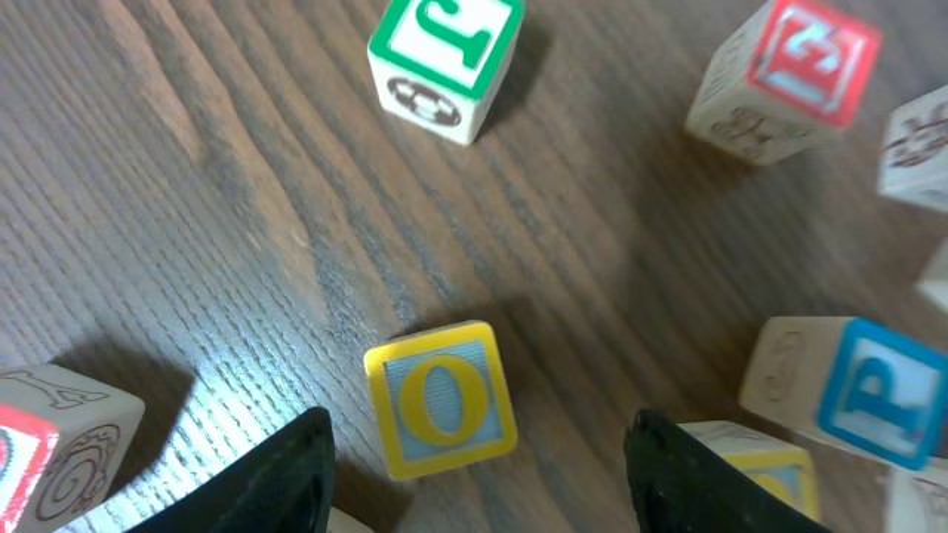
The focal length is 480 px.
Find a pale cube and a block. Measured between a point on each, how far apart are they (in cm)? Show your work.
Pale cube: pixel (845, 379), depth ≈ 11.4 cm
Block: pixel (436, 370), depth ≈ 10.7 cm
Gap across the image ≈ 9.7 cm
Depth gap = 11.4 - 10.7 = 0.7 cm
Distance = sqrt(gap across the image^2 + depth gap^2) = sqrt(9.7^2 + 0.7^2) = 9.7 cm
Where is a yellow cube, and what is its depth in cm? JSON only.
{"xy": [772, 461], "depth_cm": 11.1}
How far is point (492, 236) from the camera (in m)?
0.14
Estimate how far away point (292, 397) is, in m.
0.13
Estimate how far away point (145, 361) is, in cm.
13.1
